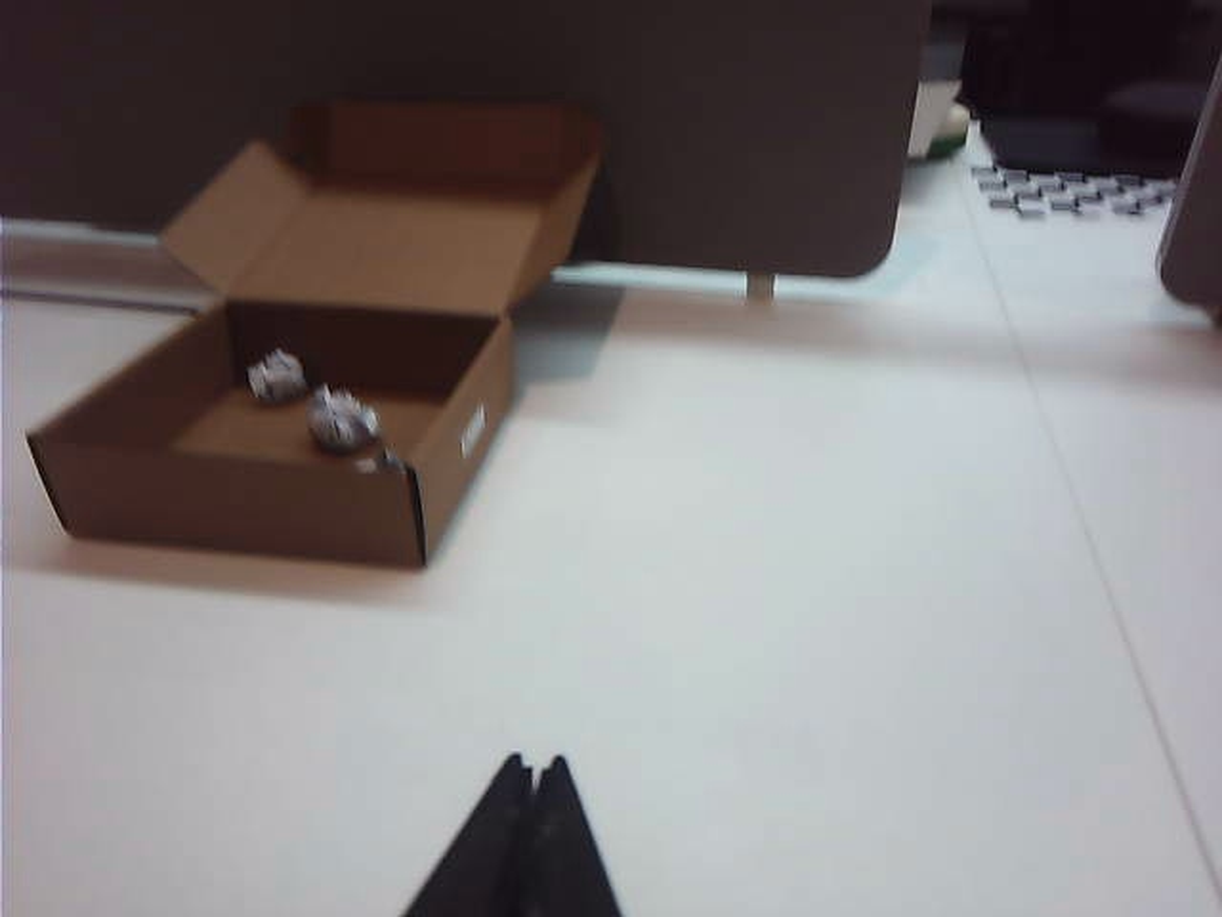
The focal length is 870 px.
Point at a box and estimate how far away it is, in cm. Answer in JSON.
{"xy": [371, 249], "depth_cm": 63.1}
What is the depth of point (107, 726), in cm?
36.2
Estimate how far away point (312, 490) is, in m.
0.425
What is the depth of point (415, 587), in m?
0.435
